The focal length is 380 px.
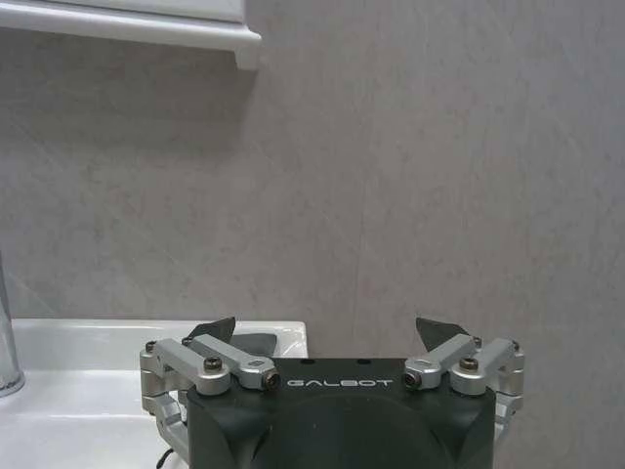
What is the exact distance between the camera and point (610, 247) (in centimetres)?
65.3

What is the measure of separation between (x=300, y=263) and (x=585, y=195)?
1.613 feet

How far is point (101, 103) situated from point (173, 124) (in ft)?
0.312

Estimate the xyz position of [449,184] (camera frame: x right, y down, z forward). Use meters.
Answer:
(0.225, -0.082, 0.588)

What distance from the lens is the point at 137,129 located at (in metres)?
0.511

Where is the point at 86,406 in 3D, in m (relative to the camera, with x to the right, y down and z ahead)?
(-0.276, 0.215, 0.475)

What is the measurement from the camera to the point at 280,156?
1.781 feet

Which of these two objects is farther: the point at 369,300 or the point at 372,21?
the point at 369,300

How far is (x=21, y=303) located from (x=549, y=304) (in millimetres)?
842

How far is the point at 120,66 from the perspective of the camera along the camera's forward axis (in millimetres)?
493

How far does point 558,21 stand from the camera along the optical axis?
1.840ft

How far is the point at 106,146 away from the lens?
0.510m

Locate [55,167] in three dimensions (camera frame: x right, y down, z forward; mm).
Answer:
(-336, -93, 507)

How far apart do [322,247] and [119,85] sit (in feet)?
1.168

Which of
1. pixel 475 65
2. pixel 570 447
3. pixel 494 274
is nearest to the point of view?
pixel 475 65

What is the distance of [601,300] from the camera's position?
672mm

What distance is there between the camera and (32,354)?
20.74 inches

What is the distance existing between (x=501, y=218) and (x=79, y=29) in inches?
24.51

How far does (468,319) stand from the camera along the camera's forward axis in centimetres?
64.1

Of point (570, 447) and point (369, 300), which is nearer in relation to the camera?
point (369, 300)

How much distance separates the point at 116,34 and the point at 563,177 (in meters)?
0.669

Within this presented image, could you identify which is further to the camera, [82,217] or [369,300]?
[369,300]

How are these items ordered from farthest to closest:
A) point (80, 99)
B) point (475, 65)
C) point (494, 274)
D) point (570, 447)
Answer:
point (570, 447), point (494, 274), point (475, 65), point (80, 99)
